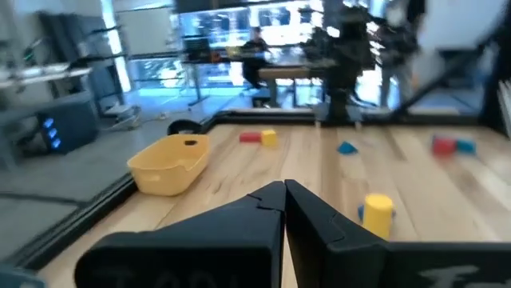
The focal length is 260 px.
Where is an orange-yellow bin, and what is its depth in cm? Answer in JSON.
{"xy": [164, 174], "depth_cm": 42.1}
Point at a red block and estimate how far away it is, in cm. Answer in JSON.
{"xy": [444, 145], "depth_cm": 52.4}
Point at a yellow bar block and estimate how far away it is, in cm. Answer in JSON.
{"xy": [378, 206], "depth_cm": 28.9}
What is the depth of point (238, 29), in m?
4.205
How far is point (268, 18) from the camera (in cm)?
408.5
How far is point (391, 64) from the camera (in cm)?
53.2
